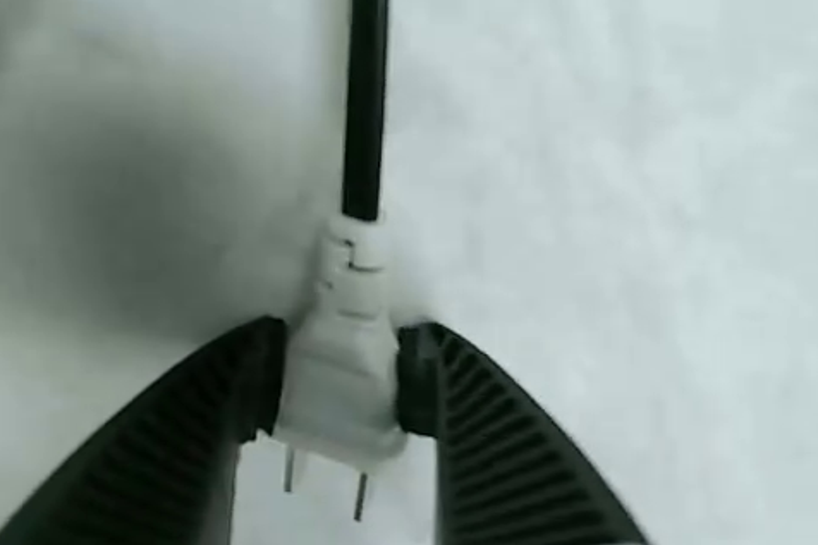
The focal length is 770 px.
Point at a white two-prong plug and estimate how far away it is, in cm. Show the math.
Pixel: (347, 284)
Edge pixels: (288, 356), (394, 374)
Size in pixels = sqrt((394 - 288)^2 + (374 - 356)^2) = 108 px
Physical size ≈ 1.6 cm
Distance from the camera = focal length * physical size / size in pixels = 770 * 1.6 / 108 = 11.4 cm
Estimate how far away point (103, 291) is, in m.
0.114
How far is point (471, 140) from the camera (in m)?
0.098
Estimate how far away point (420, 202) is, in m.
0.104
